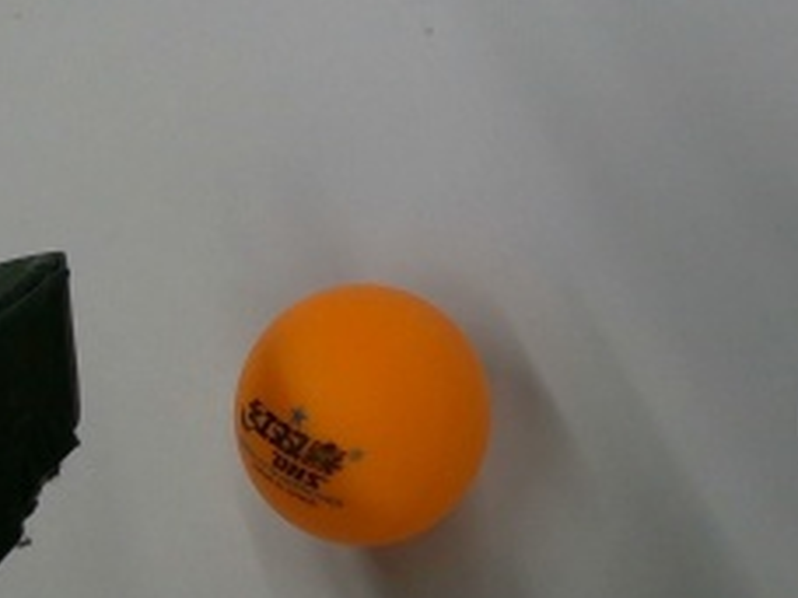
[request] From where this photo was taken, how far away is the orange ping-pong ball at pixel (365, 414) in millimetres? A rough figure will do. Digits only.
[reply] 105
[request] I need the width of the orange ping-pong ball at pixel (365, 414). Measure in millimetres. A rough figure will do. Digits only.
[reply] 38
